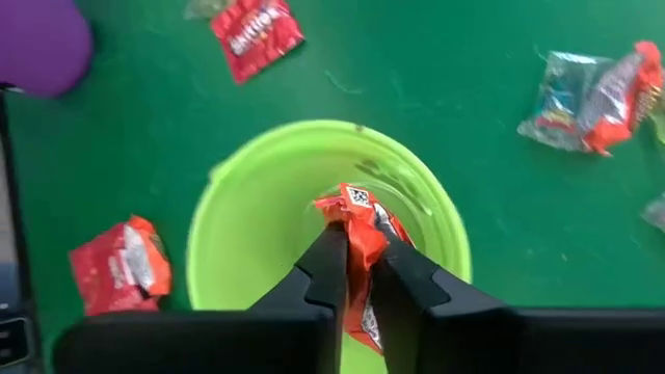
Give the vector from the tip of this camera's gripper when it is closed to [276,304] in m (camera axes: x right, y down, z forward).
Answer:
(-0.020, 0.002, -0.050)

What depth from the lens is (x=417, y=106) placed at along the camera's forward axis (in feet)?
0.919

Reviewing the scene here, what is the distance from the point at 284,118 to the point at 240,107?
4.9 cm

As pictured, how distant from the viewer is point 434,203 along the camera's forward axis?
0.558 feet

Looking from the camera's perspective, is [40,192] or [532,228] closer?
[532,228]

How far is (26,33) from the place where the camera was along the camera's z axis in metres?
0.313

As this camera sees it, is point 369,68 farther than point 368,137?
Yes

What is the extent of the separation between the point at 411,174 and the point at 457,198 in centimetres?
9.9

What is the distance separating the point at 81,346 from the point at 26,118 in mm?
525

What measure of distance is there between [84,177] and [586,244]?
1.566 ft

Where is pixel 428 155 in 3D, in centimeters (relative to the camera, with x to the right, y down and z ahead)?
(7.8, -2.5, 27.2)

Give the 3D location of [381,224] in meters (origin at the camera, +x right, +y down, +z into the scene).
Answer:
(0.015, 0.012, 0.104)

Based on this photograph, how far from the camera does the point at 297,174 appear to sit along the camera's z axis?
0.233 metres

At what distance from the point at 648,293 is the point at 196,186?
365mm

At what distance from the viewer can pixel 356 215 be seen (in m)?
0.101

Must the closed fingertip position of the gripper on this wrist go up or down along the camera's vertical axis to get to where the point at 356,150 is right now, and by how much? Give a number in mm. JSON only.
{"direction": "up", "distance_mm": 40}

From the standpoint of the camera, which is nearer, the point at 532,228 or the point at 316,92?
the point at 532,228

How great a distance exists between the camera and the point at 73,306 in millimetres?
355

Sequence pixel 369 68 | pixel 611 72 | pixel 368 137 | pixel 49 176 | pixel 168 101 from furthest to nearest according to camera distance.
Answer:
pixel 49 176
pixel 168 101
pixel 369 68
pixel 611 72
pixel 368 137

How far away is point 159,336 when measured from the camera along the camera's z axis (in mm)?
36

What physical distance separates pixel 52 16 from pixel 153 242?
0.246 meters

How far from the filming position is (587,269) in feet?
0.763

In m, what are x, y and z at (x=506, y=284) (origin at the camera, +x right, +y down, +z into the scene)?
(0.128, 0.072, 0.245)

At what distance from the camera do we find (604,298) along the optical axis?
22.8cm

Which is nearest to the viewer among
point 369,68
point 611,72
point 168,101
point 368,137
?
point 368,137

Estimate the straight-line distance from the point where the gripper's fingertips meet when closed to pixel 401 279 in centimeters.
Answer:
3.9

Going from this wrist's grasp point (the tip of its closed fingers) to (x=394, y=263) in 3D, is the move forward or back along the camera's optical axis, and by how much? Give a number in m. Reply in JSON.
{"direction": "back", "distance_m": 0.032}
